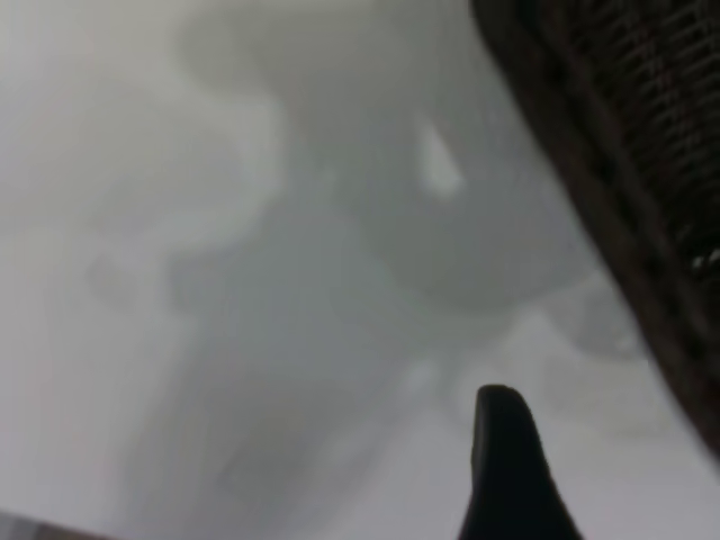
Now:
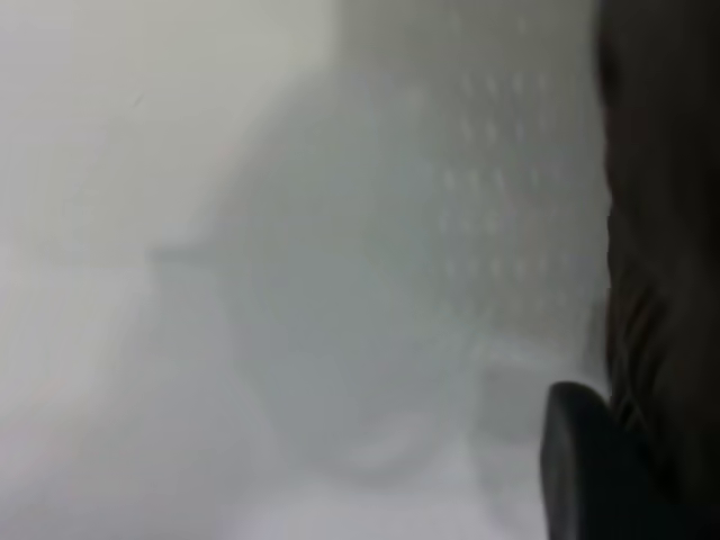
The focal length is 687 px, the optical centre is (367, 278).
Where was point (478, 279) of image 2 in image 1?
[508, 147]
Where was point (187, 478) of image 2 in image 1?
[307, 323]
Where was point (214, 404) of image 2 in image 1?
[325, 261]
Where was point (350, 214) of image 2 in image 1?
[413, 105]
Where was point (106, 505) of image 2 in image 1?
[248, 350]
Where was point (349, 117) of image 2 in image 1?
[408, 34]
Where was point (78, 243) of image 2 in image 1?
[226, 142]
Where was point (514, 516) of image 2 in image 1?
[555, 338]
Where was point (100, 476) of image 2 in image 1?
[244, 326]
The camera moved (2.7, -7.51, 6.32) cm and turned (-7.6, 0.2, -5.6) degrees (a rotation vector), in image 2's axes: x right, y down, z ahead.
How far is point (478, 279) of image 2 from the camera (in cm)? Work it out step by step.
Same point in image 1: (508, 147)
Lens distortion: small
With the camera's turn undone = (508, 147) rotated by (7.6, -0.2, 5.6) degrees = (527, 65)
Disparity in y = 65 - 279 = -214 px
Pixels from centre = 65 - 278 = -213 px
Depth = (focal length * move down - pixels from centre * move ahead) / disparity = (687 * (-7.51) - (-213) * 6.32) / (-214) = (-5159.37 - (-1346.16)) / (-214) = -3813.21 / (-214) = 17.8 cm
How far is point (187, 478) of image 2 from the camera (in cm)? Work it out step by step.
Same point in image 1: (307, 323)
Lens distortion: small
With the camera's turn undone = (307, 323) rotated by (7.6, -0.2, 5.6) degrees = (305, 226)
Disparity in y = 226 - 478 = -252 px
Pixels from centre = 226 - 278 = -52 px
Depth = (focal length * move down - pixels from centre * move ahead) / disparity = (687 * (-7.51) - (-52) * 6.32) / (-252) = (-5159.37 - (-328.64)) / (-252) = -4830.73 / (-252) = 19.2 cm
